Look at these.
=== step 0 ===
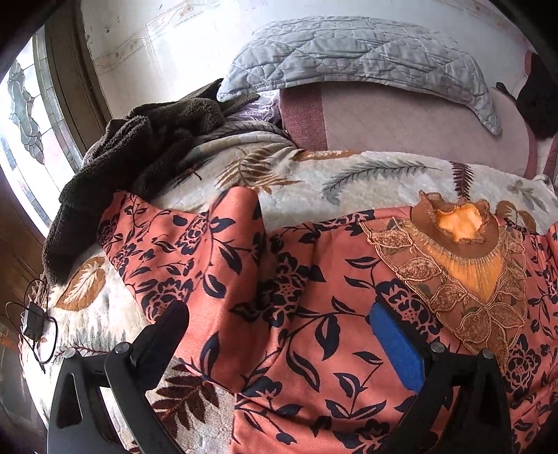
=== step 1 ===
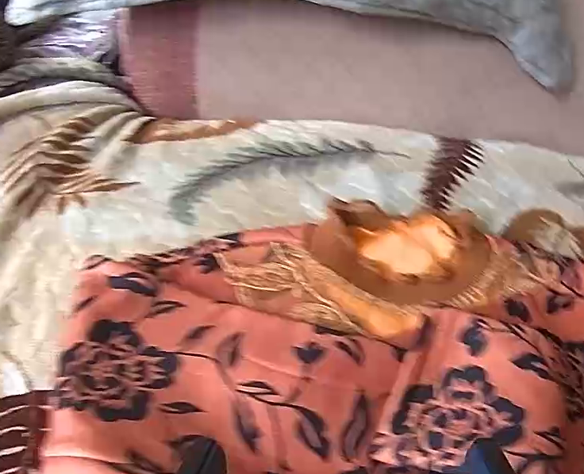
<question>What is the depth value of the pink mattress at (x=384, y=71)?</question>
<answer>549 millimetres</answer>
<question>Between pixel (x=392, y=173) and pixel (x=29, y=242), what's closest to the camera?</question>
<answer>Pixel (x=29, y=242)</answer>
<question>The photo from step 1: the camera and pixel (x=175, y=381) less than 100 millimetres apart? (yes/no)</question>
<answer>No</answer>
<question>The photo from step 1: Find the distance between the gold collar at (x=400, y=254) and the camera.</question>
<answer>378 millimetres</answer>
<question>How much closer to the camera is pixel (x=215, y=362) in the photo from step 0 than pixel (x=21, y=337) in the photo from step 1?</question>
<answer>172 millimetres</answer>
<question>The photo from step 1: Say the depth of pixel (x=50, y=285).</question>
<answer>340 millimetres</answer>
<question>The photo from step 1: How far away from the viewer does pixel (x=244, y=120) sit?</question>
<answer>576 millimetres</answer>
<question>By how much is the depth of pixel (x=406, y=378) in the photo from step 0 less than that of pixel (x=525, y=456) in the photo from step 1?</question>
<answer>147 millimetres</answer>
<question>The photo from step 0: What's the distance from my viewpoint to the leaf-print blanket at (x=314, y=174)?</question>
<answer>341 millimetres</answer>
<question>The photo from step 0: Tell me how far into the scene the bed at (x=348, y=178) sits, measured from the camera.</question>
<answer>316 millimetres</answer>
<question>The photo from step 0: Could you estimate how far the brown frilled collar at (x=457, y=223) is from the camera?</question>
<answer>200 millimetres</answer>
